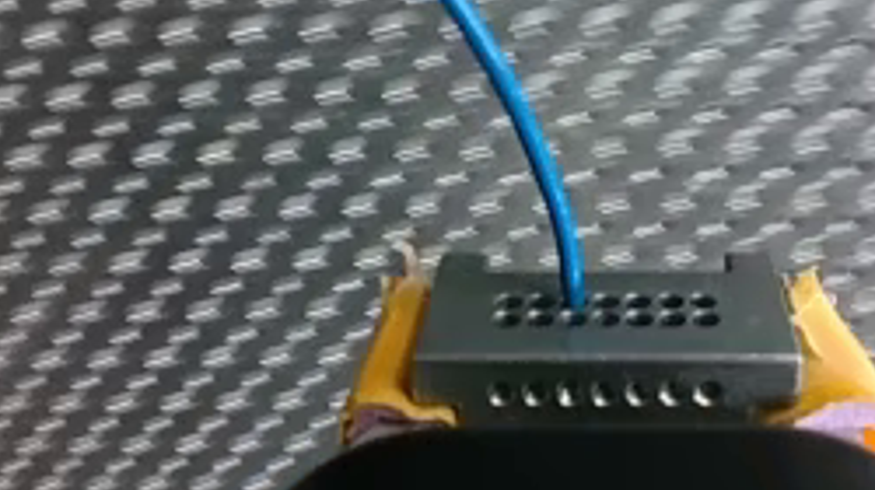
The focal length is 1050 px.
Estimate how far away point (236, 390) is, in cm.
36.9
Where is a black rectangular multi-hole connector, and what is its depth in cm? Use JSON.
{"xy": [673, 351], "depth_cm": 12.1}
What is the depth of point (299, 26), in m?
0.299
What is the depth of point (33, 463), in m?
0.390
